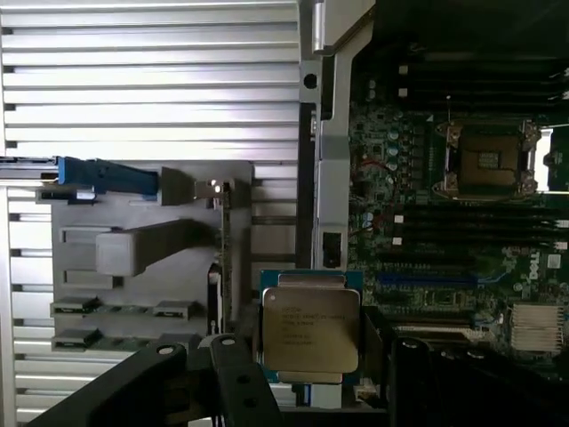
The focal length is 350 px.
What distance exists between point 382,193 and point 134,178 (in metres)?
0.226

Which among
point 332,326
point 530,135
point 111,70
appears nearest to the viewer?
point 332,326

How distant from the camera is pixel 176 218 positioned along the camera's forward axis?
0.360 metres

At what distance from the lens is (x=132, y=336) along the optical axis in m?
0.370

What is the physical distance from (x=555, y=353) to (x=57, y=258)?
0.512m

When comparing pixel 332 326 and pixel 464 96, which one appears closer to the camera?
pixel 332 326

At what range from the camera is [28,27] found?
36.3 centimetres

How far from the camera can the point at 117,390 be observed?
77 millimetres

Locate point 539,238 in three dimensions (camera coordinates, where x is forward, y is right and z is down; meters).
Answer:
(0.334, 0.247, 0.021)

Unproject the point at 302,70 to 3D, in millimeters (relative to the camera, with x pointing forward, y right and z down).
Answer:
(204, 11, -86)

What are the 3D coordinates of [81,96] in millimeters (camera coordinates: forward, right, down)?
(365, -213, -127)

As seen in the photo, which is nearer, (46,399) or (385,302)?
(385,302)

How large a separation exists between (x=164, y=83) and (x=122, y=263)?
0.216 m

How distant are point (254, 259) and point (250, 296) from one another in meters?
0.040

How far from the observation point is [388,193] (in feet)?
1.124

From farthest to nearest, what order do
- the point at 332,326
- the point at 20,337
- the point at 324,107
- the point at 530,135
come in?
the point at 20,337 → the point at 530,135 → the point at 324,107 → the point at 332,326

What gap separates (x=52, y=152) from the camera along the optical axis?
0.371 metres

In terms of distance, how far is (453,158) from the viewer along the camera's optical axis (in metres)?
0.334

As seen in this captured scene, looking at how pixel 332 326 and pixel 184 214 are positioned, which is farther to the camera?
pixel 184 214

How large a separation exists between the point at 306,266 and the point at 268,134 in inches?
5.42

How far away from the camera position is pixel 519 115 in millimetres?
330

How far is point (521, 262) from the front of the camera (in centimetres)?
33.9

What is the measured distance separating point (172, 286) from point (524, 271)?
0.355m
